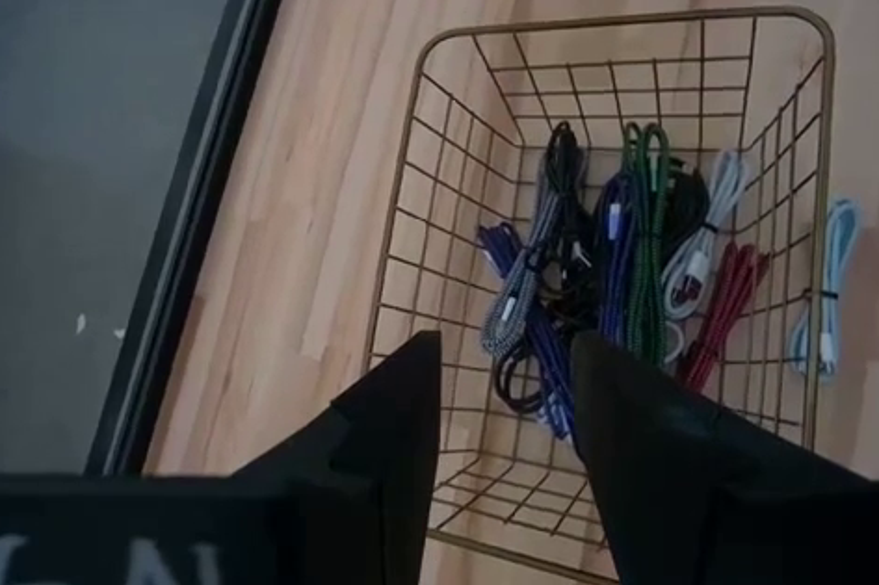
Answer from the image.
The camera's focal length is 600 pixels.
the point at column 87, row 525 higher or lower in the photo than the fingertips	Lower
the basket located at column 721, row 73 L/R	Right
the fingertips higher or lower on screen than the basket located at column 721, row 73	Lower
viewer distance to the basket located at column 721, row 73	42.0 centimetres
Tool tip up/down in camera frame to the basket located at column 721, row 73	Up
